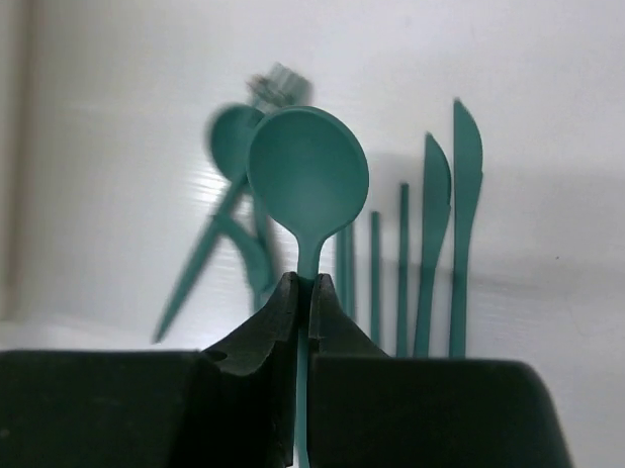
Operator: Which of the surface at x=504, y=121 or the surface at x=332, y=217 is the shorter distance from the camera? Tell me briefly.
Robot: The surface at x=332, y=217 is in front.
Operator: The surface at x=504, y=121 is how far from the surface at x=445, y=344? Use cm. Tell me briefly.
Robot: About 11.6 centimeters apart.
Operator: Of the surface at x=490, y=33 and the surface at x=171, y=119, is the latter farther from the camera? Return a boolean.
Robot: True
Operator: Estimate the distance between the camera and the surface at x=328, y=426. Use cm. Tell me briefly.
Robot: Somewhere near 3.0 centimeters.
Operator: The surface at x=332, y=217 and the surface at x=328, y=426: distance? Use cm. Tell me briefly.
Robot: Looks like 10.6 centimeters.
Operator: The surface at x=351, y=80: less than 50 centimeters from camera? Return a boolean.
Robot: True
